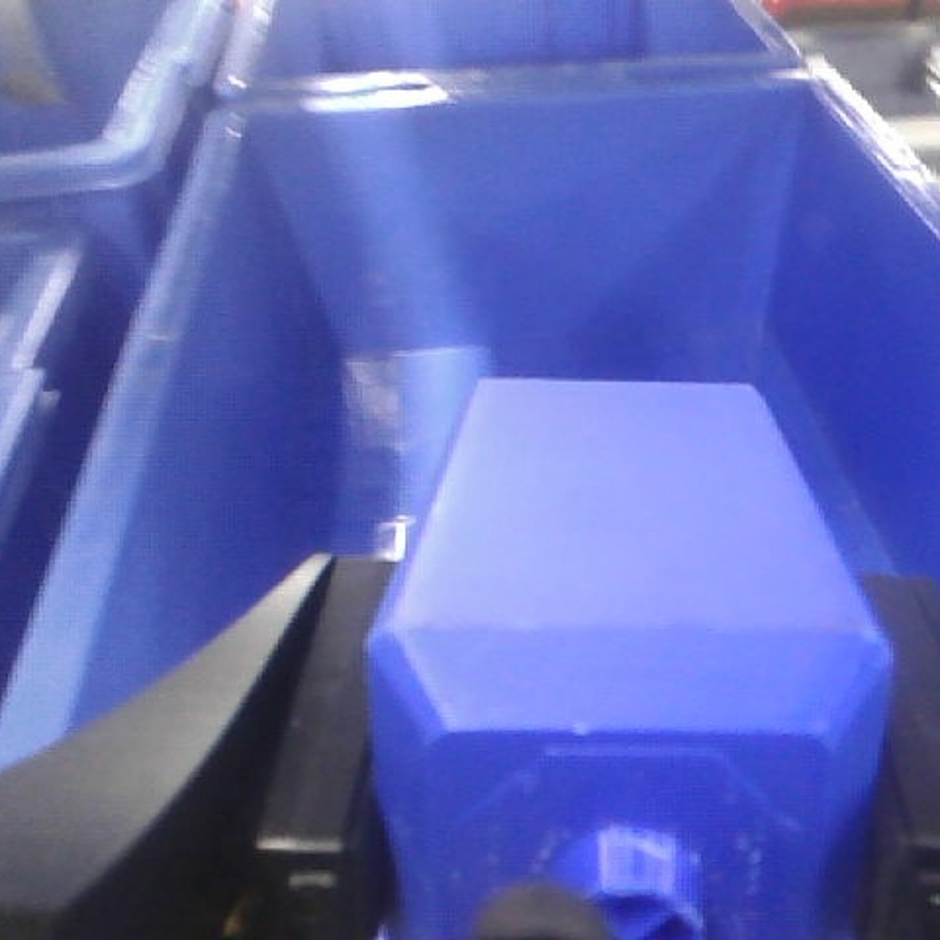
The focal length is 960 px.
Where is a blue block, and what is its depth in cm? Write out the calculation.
Location: (623, 641)
Edges: (371, 658), (888, 661)
Size in pixels = sqrt((888 - 371)**2 + (661 - 658)**2) = 517 px
True size ~ 4.0 cm
Distance = focal length * true size / size in pixels = 960 * 4.0 / 517 = 7.4 cm
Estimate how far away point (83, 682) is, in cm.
26.0
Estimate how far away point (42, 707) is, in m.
0.250
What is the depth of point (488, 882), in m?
0.076
